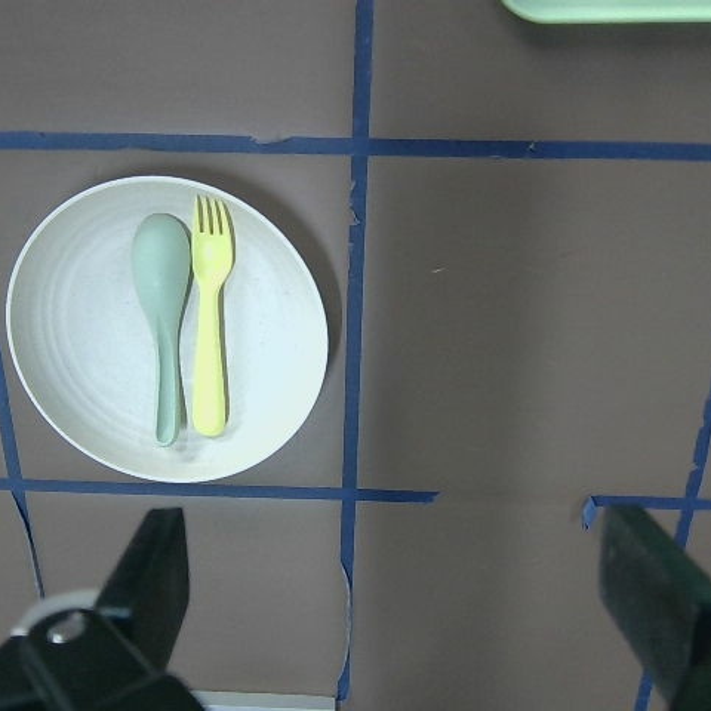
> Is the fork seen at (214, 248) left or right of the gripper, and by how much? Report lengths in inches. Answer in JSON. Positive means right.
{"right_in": -3.7}
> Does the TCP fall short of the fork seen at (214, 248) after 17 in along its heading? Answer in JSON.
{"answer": false}
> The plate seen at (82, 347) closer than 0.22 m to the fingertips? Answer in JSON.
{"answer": false}
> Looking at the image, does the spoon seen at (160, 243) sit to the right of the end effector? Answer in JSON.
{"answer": false}
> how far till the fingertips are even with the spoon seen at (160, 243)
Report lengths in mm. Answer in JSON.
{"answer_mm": 264}
